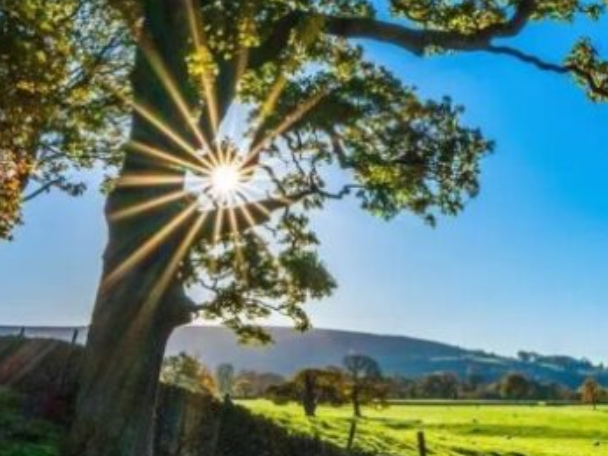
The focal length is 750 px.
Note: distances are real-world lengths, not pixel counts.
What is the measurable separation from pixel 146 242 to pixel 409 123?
6.46m

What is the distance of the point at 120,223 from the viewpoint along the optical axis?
14.5 meters

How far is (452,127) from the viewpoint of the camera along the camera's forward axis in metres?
16.9

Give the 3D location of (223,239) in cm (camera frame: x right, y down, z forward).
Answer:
(-157, 27, 1828)

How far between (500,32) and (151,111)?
7.02 meters

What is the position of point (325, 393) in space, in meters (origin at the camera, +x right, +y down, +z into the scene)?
(1.83, 10.71, 49.62)

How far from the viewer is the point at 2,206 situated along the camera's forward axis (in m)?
15.6

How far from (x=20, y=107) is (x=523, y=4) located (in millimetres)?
9610

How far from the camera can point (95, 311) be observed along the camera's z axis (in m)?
14.3

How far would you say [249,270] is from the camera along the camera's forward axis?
18561 millimetres

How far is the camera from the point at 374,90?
17.6m

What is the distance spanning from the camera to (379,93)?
17.6 metres

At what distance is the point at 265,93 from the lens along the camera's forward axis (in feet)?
58.8

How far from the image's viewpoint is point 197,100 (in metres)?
14.8

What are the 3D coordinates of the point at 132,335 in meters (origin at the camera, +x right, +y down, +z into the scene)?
(-2.68, 1.86, 14.17)
